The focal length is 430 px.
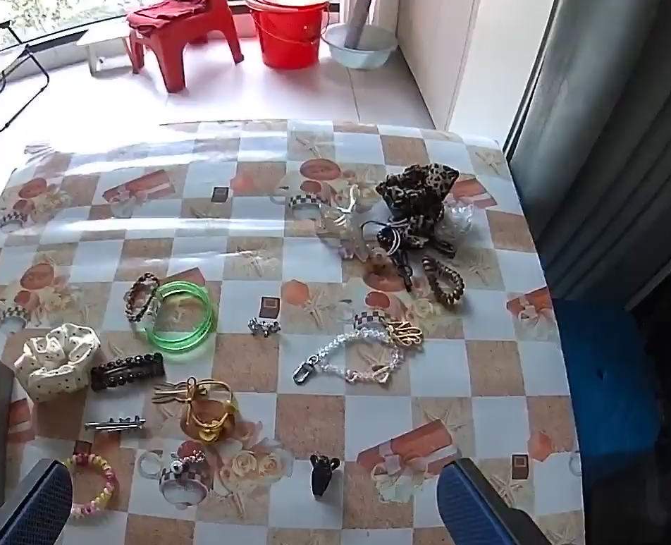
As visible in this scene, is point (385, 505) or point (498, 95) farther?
point (498, 95)

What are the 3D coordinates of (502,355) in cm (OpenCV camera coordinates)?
(18.4, 8.3, 44.3)

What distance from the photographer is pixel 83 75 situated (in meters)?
1.75

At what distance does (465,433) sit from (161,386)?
0.30 m

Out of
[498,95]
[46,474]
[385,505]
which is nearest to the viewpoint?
[46,474]

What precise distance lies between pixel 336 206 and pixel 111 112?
4.889 feet

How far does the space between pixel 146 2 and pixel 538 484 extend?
242.5cm

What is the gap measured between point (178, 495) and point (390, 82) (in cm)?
174.1

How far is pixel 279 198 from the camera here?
1.753 feet

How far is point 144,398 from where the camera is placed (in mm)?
381

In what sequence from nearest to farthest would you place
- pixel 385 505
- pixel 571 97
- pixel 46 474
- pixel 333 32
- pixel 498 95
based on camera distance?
pixel 46 474 < pixel 385 505 < pixel 571 97 < pixel 498 95 < pixel 333 32

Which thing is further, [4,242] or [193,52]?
[193,52]

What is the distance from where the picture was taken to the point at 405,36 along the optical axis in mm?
1664

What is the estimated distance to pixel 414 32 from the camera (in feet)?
5.01

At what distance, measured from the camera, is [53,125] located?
151.6cm

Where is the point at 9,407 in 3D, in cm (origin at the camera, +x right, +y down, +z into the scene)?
(-35.0, 13.7, 35.5)

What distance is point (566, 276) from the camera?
672 millimetres

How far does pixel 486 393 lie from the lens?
41.7 centimetres

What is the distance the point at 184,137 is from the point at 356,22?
1.44 metres

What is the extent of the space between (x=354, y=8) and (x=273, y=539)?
6.402 ft

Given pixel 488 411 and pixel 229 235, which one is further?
pixel 229 235

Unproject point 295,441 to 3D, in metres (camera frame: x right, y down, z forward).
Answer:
(-0.034, 0.153, 0.374)

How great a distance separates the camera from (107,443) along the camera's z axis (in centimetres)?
35.1
